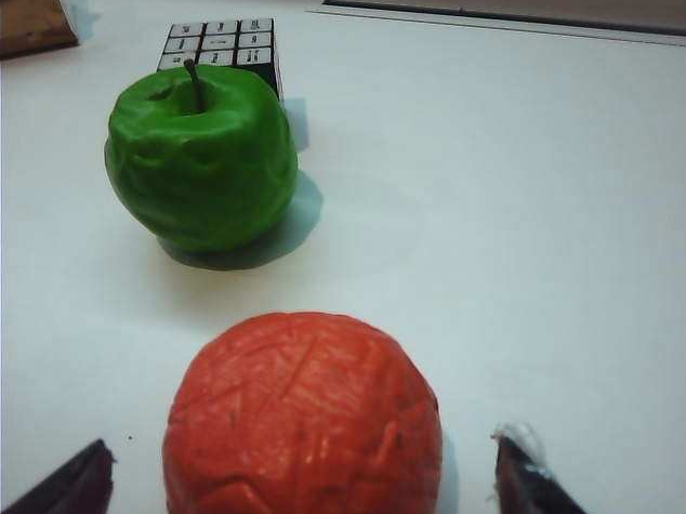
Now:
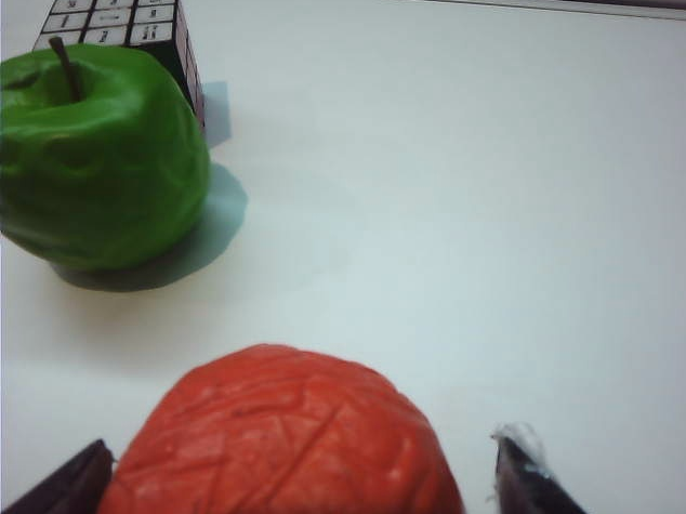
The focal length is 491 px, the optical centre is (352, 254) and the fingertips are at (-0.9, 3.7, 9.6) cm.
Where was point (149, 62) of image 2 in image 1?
[259, 81]
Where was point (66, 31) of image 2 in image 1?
[183, 53]
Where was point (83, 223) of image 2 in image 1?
[202, 209]
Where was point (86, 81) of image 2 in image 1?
[209, 96]
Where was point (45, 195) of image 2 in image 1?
[178, 184]
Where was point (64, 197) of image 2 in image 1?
[191, 187]
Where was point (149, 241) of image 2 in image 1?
[249, 228]
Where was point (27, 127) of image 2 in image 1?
[168, 130]
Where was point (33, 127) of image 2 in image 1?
[172, 130]
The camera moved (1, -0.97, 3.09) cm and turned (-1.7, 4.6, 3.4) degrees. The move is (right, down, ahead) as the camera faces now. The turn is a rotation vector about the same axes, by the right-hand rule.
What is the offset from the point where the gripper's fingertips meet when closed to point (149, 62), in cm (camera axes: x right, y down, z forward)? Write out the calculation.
Same point in image 1: (259, 81)
Lens distortion: small
Without the rotation = (259, 81) rotated by (1.7, -4.6, -3.4) degrees = (205, 68)
Parallax in x = 205 - 149 = 56 px
Pixels from centre = 205 - 352 = -147 px
Depth = (focal length * move right - pixels from centre * move ahead) / parallax = (491 * 1 - (-147) * 3.09) / 56 = (491 - (-454.23)) / 56 = 945.23 / 56 = 16.9 cm
Right of the camera = (x - centre x) * depth / focal length = (149 - 352) * 16.9 / 491 = -7.0 cm
Down from the camera = (y - centre y) * depth / focal length = (62 - 254) * 16.9 / 491 = -6.6 cm
Offset = (right, down, depth) - fingertips = (-7.0, -6.6, 16.9) - (-0.9, 3.7, 9.6) = (-6.1, -10.3, 7.3) cm
Between the fingers? no
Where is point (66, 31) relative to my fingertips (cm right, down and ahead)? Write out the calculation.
Same point in image 1: (183, 53)
Lens distortion: small
Without the rotation = (183, 53) rotated by (1.7, -4.6, -3.4) degrees = (122, 41)
Parallax in x = 122 - 66 = 56 px
Pixels from centre = 122 - 352 = -230 px
Depth = (focal length * move right - pixels from centre * move ahead) / parallax = (491 * 1 - (-230) * 3.09) / 56 = (491 - (-710.7)) / 56 = 1201.7 / 56 = 21.5 cm
Right of the camera = (x - centre x) * depth / focal length = (66 - 352) * 21.5 / 491 = -12.5 cm
Down from the camera = (y - centre y) * depth / focal length = (31 - 254) * 21.5 / 491 = -9.8 cm
Offset = (right, down, depth) - fingertips = (-12.5, -9.8, 21.5) - (-0.9, 3.7, 9.6) = (-11.6, -13.5, 11.9) cm
Between the fingers? no
